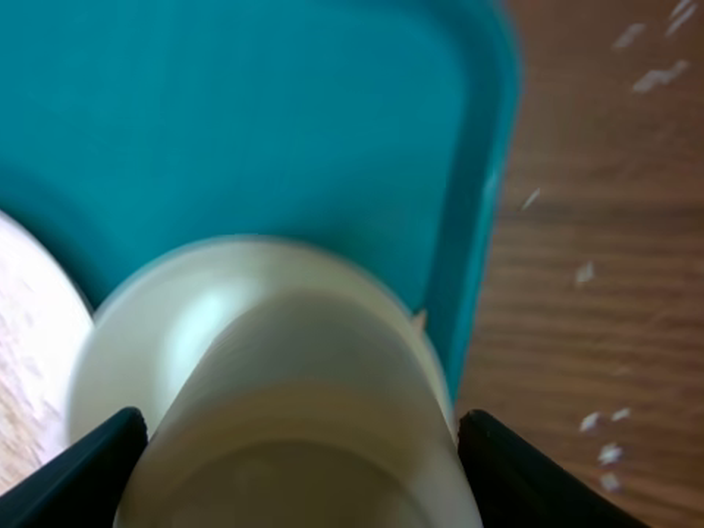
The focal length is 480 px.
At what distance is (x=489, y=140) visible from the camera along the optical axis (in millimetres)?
180

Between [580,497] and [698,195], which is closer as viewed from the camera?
[580,497]

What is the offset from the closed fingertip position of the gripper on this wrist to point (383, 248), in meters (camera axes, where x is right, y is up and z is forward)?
(0.022, 0.041, 0.097)

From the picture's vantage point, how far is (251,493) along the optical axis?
7.0 cm

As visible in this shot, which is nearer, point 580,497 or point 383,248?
point 580,497

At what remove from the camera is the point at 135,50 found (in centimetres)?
18.8

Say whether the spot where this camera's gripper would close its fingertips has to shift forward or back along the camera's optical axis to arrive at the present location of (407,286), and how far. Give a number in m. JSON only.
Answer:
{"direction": "forward", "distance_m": 0.097}

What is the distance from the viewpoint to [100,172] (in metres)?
0.188

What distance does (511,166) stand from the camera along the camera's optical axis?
0.641 ft

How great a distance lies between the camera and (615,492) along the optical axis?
197mm

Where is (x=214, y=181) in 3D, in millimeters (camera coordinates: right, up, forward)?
(-56, 34, 189)

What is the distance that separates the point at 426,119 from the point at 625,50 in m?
0.082

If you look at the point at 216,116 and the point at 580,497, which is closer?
the point at 580,497

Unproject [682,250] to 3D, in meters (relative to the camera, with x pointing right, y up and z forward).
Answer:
(0.127, 0.005, 0.198)

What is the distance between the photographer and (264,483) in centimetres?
7.1

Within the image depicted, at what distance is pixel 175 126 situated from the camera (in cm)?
18.8

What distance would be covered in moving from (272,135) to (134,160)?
0.058 metres

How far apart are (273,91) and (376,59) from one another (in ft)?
0.140

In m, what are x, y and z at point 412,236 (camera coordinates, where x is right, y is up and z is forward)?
(0.023, 0.011, 0.191)

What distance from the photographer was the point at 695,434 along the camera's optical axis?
0.198m

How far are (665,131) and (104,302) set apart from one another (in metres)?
0.233

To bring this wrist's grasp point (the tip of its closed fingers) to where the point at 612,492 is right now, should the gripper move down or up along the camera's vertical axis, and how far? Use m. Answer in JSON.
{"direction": "down", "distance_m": 0.055}

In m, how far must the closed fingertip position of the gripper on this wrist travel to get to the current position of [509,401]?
0.126

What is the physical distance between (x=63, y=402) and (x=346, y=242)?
131mm

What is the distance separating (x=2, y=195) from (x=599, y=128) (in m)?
0.246
